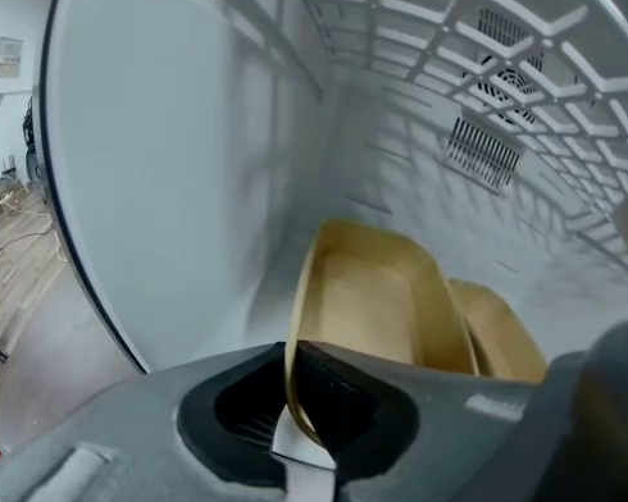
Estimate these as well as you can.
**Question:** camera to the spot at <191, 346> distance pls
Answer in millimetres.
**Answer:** 96 millimetres

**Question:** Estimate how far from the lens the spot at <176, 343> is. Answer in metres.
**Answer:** 0.079 metres

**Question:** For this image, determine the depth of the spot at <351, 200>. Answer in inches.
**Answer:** 8.5 inches

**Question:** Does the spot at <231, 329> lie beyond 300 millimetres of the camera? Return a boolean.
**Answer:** False

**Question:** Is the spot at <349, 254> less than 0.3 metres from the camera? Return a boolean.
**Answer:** True

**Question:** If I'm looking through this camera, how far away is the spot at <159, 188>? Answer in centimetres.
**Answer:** 4.5 centimetres

